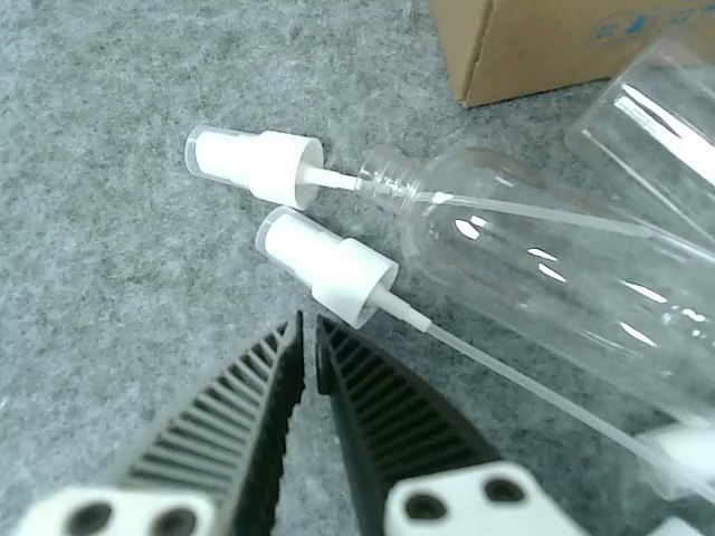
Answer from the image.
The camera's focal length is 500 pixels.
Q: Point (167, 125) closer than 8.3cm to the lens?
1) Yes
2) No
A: 2)
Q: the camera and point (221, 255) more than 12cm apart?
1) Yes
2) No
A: 1)
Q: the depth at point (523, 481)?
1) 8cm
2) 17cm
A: 1)
